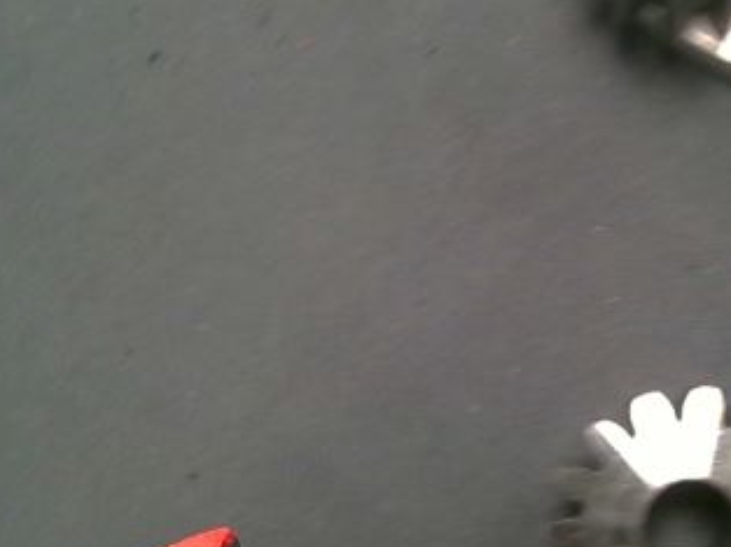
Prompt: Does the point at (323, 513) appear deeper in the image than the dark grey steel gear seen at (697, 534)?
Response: yes

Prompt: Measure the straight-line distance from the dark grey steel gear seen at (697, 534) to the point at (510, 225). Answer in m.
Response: 0.059

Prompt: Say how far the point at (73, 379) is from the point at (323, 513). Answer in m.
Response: 0.050

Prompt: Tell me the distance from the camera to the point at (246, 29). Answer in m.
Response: 0.166

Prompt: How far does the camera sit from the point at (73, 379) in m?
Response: 0.165

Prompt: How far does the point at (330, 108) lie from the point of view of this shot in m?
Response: 0.161

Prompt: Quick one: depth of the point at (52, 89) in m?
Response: 0.173

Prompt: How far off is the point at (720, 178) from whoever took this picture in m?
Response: 0.144

